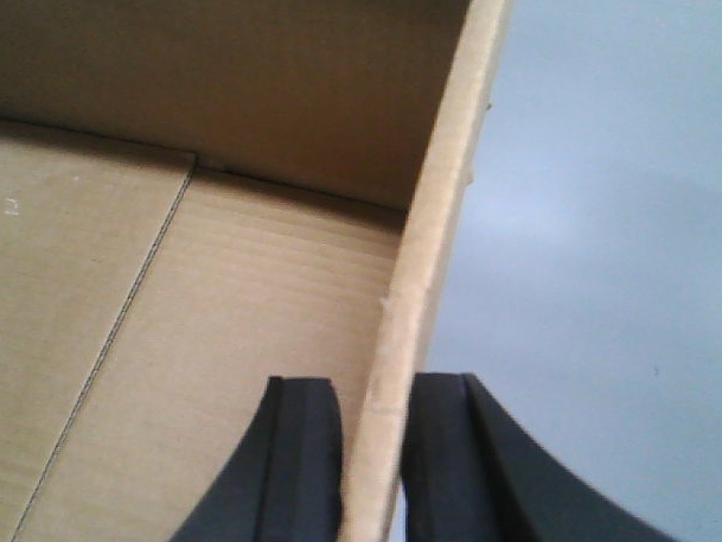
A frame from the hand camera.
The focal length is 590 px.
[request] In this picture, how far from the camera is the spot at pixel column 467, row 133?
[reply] Around 116 mm.
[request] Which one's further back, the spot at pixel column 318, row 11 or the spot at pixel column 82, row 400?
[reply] Farther: the spot at pixel column 82, row 400
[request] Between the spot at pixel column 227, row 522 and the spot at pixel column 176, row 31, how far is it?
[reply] roughly 223 mm
